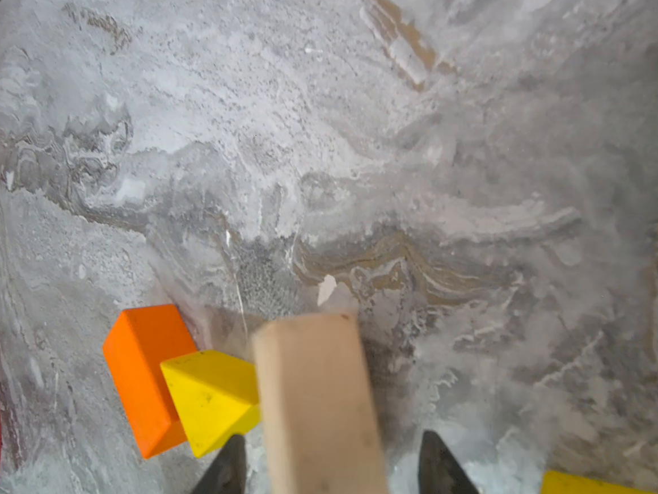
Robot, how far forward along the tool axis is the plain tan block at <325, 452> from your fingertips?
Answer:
approximately 9 millimeters
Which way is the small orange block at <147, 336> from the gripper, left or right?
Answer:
left
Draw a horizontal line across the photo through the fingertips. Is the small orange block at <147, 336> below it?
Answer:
no
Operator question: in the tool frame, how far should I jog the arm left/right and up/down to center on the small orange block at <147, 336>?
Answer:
91 millimeters to the left and 32 millimeters down
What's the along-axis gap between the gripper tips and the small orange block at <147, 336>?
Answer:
approximately 80 millimeters
